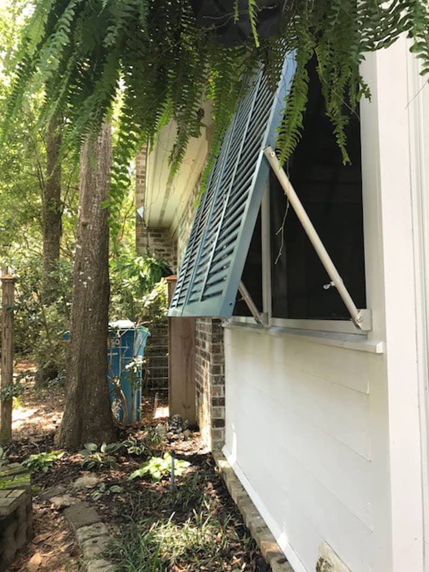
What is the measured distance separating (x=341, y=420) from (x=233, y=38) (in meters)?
1.44

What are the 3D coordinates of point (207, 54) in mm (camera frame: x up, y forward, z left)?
(540, 916, 17)

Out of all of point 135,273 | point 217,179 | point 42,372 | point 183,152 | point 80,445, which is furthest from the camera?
point 135,273

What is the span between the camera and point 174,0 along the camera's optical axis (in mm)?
838

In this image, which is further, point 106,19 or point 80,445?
point 80,445

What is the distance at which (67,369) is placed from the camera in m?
4.43

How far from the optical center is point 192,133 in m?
1.00

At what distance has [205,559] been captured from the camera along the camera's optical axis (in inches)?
91.7

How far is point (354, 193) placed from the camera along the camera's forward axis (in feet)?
5.23

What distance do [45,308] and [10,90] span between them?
4.62 metres

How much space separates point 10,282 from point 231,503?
3.51 metres

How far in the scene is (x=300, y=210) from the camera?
1532 millimetres

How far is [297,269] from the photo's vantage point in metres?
1.97

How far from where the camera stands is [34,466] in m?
3.74

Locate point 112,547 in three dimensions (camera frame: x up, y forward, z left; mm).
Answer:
(-1610, 2416, 625)

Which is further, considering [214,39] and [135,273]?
[135,273]

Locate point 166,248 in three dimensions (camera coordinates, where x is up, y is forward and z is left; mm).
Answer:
(855, 8875, 1084)

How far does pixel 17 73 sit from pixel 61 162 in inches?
8.7

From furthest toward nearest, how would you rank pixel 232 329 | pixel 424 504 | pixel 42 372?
pixel 42 372, pixel 232 329, pixel 424 504

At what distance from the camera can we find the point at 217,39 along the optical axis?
2.91 feet

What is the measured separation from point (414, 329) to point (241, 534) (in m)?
1.96

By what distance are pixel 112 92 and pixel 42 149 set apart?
8853mm

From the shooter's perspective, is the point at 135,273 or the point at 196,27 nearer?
the point at 196,27
